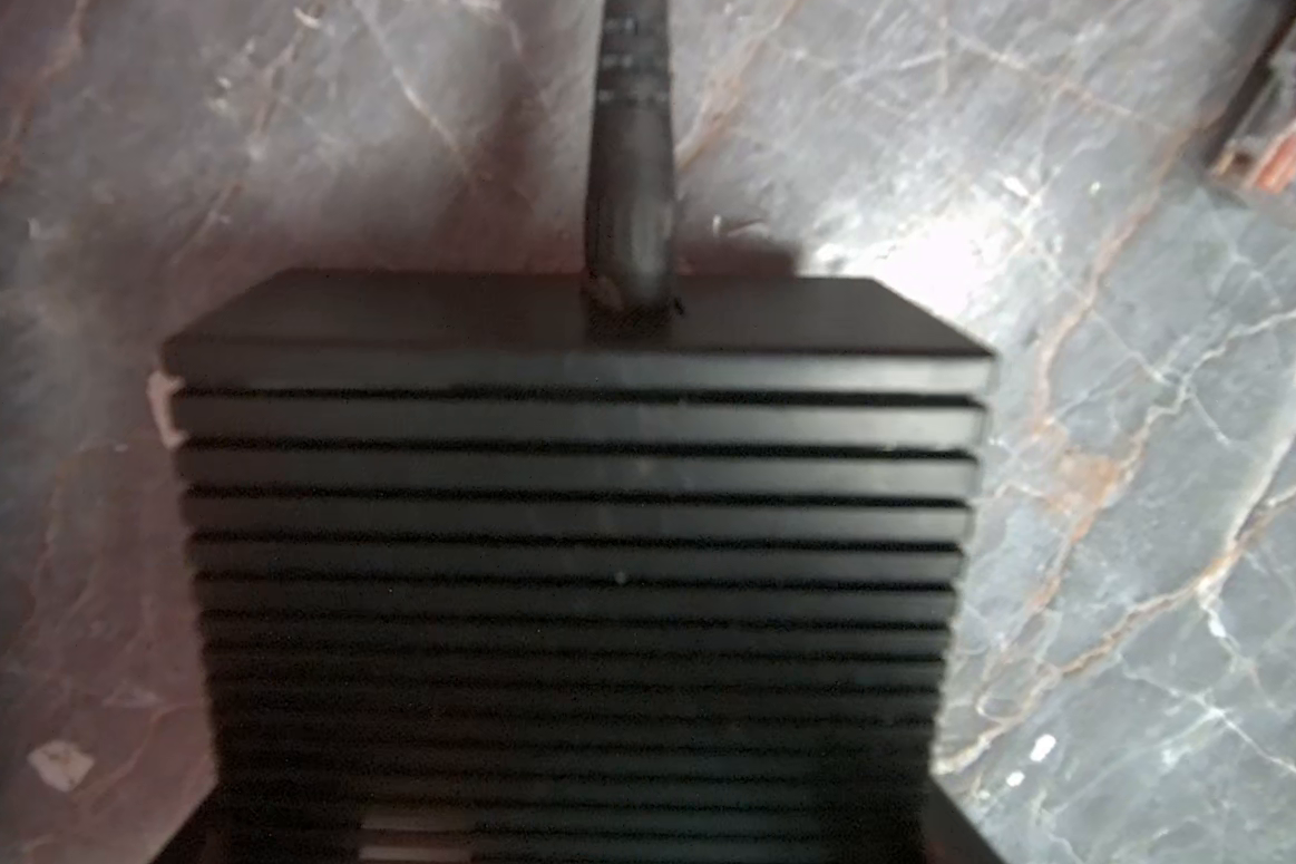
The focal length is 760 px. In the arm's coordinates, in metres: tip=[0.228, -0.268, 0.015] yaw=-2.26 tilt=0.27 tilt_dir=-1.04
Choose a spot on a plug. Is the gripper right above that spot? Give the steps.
Plug: at (630, 166)
Spot straight below the gripper: (549, 717)
Offset right in the image ≈ 0.007 m
Offset up in the image ≈ 0.069 m
Image right, in the arm's axes = (cos(yaw), sin(yaw)) = (cos(-2.26), sin(-2.26)) = (-0.636, -0.772)
Image up, in the arm's axes = (-sin(yaw), cos(yaw)) = (0.772, -0.636)
Move = offset right * image right + offset up * image up = 0.007 * (-0.636, -0.772) + 0.069 * (0.772, -0.636) = (0.049, -0.049) m
New position = tip + move = (0.228, -0.268) + (0.049, -0.049) = (0.277, -0.317) m
Distance to move = sqrt(0.049^2 + (-0.049)^2) = 0.069 m
Lined up (within 0.02 m)? 0.069 >= 0.02, so no
